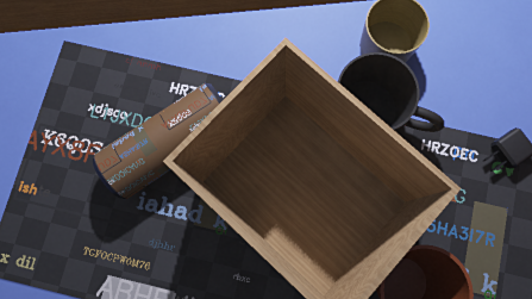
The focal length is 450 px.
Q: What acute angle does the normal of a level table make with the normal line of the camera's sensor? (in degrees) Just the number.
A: 11
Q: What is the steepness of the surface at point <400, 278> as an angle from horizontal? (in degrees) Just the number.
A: 0
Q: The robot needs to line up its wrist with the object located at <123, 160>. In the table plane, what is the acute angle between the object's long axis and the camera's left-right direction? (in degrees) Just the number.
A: 34
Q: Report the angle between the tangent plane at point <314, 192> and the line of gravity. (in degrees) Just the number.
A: 90
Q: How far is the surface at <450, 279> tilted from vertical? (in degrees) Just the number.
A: 8
